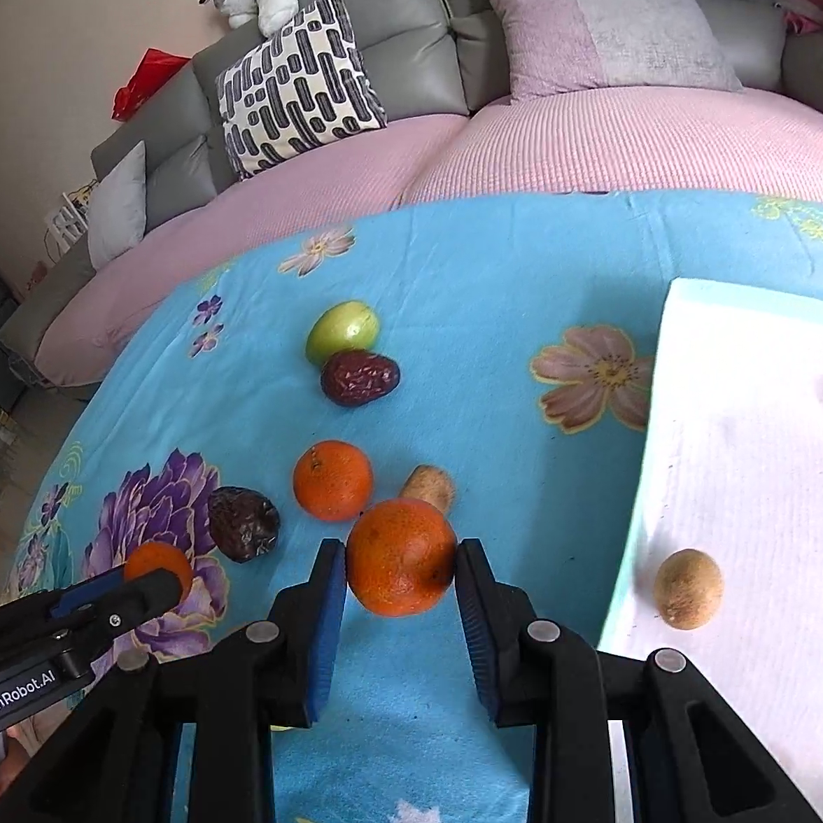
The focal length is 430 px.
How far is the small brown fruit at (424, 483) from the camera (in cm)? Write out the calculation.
Real size: about 2.1 cm
Edge pixels: (408, 477), (454, 496)
Size in the image = sqrt((454 - 408)^2 + (496 - 477)^2) = 50 px
Distance from the camera = focal length * real size / size in the image = 430 * 2.1 / 50 = 18.1 cm
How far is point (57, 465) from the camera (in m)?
0.37
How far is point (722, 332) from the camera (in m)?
0.16
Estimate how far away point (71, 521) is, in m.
0.30
